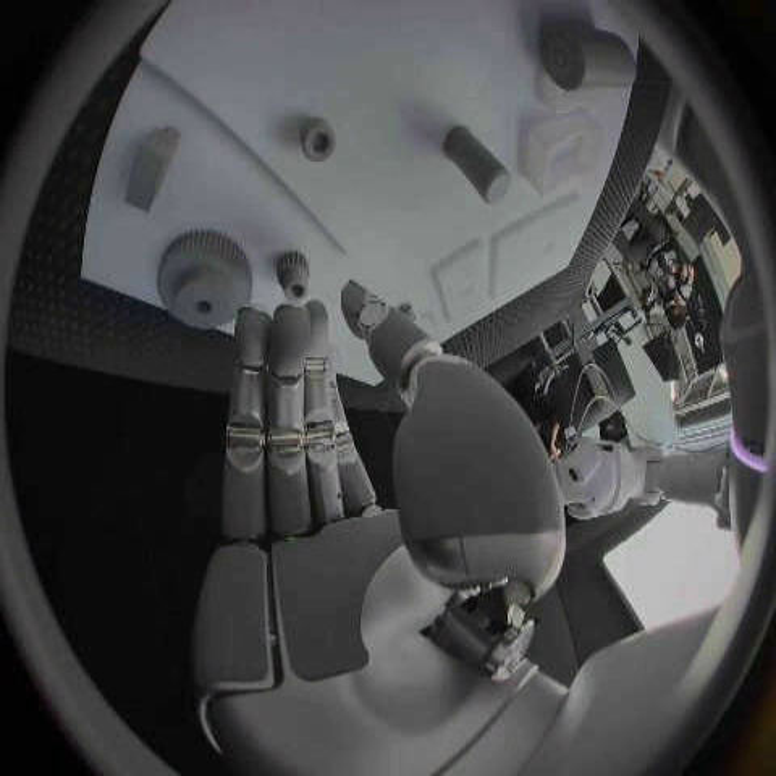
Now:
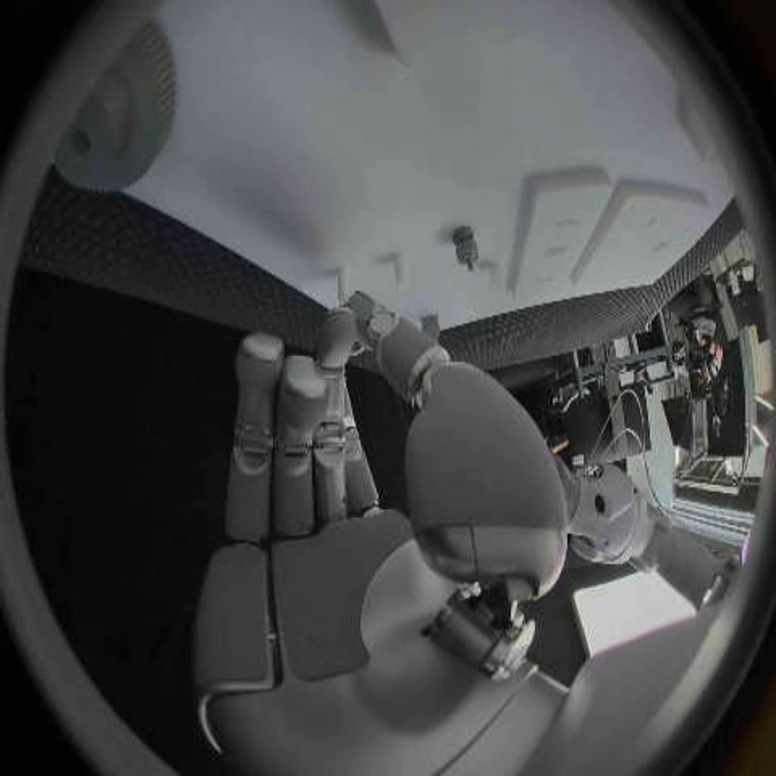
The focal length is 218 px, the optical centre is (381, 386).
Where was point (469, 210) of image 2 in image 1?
[404, 294]
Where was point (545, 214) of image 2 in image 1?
[450, 277]
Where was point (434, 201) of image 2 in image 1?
[383, 298]
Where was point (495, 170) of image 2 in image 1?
[412, 272]
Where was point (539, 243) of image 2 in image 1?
[454, 291]
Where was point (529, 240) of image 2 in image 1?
[446, 293]
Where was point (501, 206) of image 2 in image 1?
[422, 285]
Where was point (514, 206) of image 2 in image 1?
[429, 281]
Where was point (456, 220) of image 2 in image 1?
[398, 301]
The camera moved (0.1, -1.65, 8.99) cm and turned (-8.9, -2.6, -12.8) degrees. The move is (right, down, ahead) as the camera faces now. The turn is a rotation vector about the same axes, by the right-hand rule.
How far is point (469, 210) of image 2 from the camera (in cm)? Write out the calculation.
Same point in image 1: (404, 294)
Lens distortion: too large to triangulate
Depth by eye ≈ 10.0 cm
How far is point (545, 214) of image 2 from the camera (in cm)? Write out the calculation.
Same point in image 1: (450, 277)
Lens distortion: too large to triangulate
Depth by eye ≈ 9.0 cm
